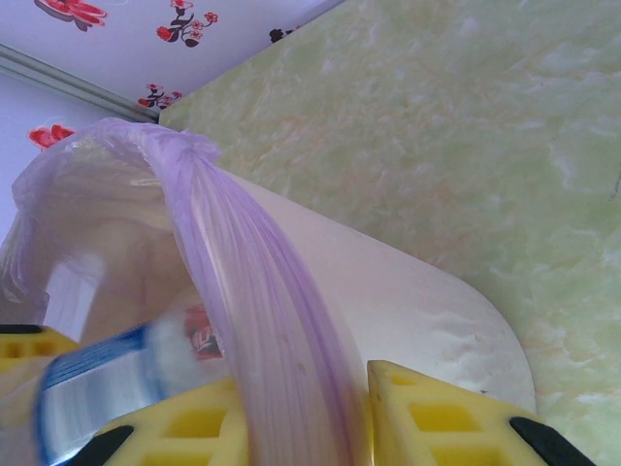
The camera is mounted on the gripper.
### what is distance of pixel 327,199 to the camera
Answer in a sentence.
It's about 458 millimeters away.

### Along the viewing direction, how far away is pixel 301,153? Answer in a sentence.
It's about 501 millimeters away.

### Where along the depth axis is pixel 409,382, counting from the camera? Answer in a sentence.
Its depth is about 81 millimeters.

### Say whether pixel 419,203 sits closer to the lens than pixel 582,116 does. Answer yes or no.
No

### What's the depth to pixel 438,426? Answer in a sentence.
Pixel 438,426 sits about 73 millimeters away.

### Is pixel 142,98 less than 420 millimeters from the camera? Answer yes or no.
No

